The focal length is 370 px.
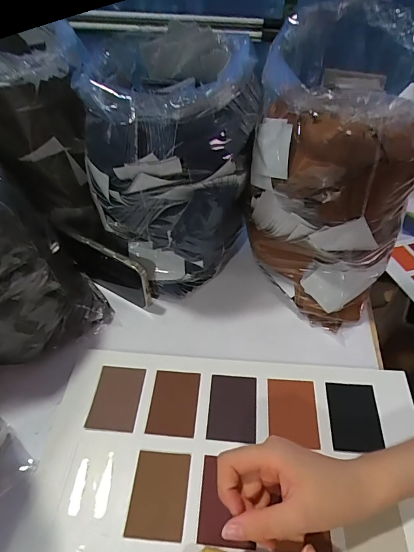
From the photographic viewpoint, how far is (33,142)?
40.1 cm

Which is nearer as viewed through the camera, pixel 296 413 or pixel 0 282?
pixel 0 282

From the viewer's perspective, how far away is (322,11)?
0.387 m

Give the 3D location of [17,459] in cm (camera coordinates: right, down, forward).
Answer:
(-17.8, 17.2, 35.0)

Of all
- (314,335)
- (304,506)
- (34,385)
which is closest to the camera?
(304,506)

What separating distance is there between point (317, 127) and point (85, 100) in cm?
20.4

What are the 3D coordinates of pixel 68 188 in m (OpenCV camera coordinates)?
(-0.166, -0.105, 0.448)

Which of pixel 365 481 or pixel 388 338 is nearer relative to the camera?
pixel 365 481

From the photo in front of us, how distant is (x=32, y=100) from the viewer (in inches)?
14.64

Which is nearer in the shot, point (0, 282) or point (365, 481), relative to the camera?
point (365, 481)

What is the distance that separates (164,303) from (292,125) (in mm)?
257

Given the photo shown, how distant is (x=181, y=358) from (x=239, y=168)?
21.7 cm

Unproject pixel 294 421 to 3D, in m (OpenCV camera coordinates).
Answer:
(0.087, 0.144, 0.367)

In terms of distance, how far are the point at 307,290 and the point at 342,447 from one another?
6.57 inches

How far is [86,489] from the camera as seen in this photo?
330mm

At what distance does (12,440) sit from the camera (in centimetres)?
36.1

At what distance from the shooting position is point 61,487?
0.333 metres

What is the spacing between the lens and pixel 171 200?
1.263 ft

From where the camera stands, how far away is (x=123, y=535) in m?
0.306

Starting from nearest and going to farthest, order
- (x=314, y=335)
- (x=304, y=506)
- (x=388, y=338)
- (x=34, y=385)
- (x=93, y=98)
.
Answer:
(x=304, y=506), (x=93, y=98), (x=34, y=385), (x=314, y=335), (x=388, y=338)

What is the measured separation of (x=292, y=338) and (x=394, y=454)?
6.32 inches

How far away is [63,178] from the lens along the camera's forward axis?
43.7 cm

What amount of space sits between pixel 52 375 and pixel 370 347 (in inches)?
14.04
